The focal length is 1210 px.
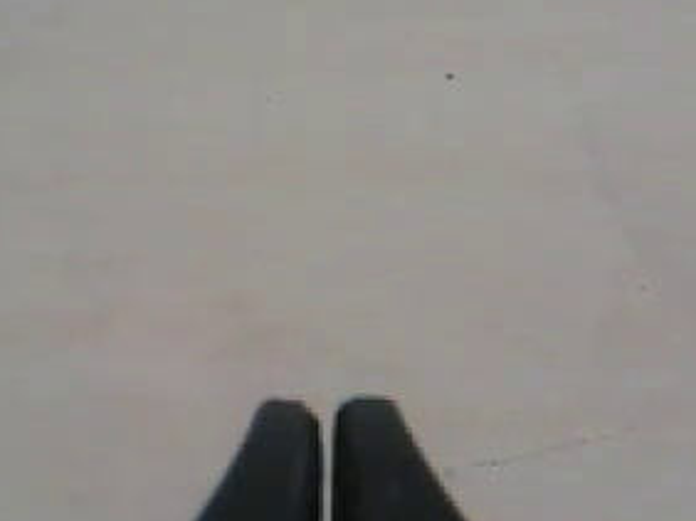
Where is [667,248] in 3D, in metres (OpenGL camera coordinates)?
(0.113, 0.005, -0.434)

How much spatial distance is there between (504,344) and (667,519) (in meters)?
0.079

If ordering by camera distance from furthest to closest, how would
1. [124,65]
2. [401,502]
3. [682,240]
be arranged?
[124,65], [682,240], [401,502]

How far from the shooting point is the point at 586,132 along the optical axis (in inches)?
19.36

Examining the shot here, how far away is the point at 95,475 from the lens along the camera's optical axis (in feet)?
1.170

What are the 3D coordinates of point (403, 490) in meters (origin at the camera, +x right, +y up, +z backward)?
(0.004, -0.018, -0.098)

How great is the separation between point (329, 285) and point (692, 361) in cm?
12.1

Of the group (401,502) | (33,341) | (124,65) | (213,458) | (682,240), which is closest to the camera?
(401,502)

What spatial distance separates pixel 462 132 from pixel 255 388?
0.162 metres

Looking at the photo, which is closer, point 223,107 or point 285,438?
point 285,438

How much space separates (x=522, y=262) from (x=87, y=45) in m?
0.241

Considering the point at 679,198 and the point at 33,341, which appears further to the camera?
the point at 679,198

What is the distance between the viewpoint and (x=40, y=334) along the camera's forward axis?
402 millimetres

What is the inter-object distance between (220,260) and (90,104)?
0.124 metres

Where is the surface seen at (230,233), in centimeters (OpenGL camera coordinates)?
(-4.3, 1.0, -44.3)

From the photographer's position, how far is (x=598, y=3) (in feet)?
1.901

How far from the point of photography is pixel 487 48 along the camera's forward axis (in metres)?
0.546

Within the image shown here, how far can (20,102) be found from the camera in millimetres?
515

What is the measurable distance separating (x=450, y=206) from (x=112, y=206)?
0.417 feet

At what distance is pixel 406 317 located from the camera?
407 millimetres

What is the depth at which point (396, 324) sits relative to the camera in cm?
40.5

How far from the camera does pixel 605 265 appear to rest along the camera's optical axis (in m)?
0.427

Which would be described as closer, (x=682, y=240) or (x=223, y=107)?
(x=682, y=240)
